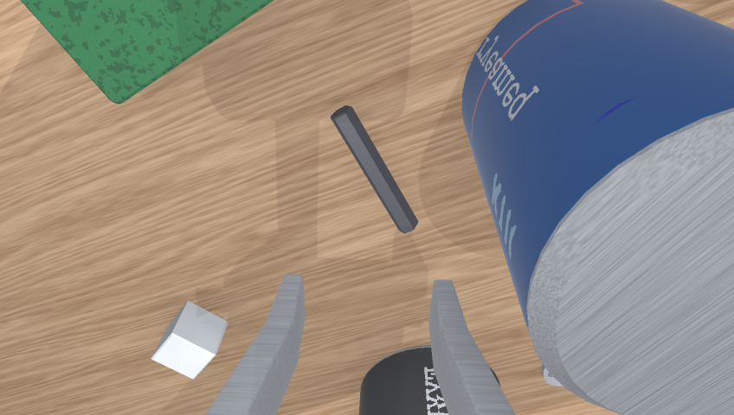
the can near column 614, row 194 depth (from camera):
3.0 in
camera-to-cube near column 190, row 340 distance:
8.9 in
the can near column 614, row 194 distance from the cube near column 190, row 340:
7.9 in
distance camera to the point at column 172, row 359:
9.1 in
